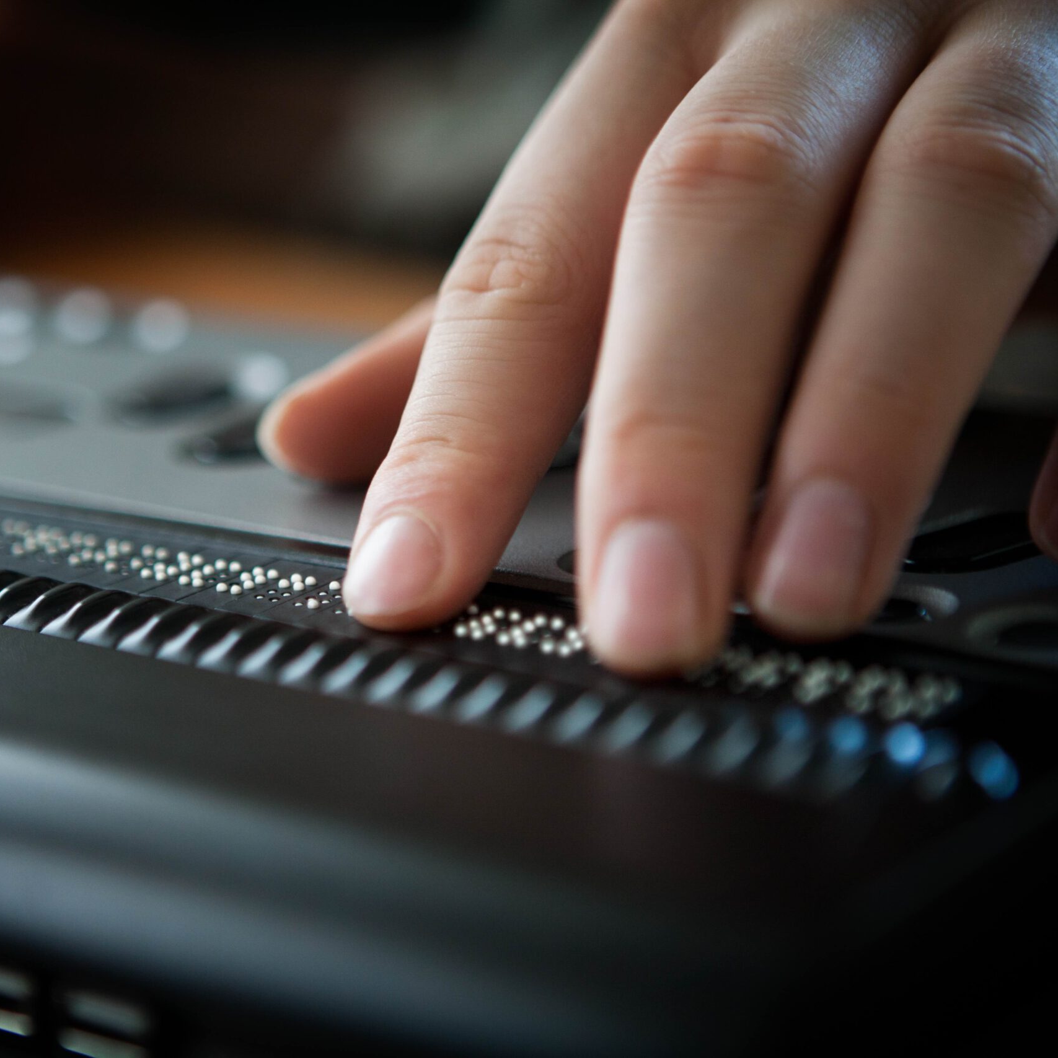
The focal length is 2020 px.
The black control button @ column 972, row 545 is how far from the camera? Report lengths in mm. Somewhere near 297 mm.
